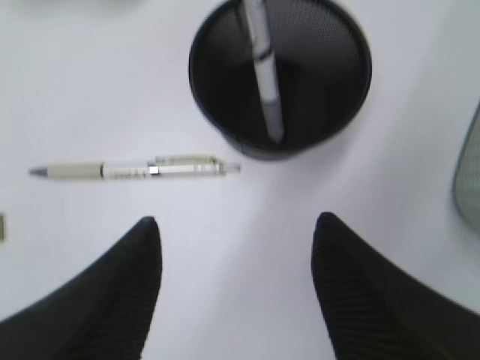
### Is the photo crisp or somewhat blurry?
somewhat blurry

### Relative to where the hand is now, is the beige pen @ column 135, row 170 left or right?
Left.

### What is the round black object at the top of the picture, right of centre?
a black cup or container

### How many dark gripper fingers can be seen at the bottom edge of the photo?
two

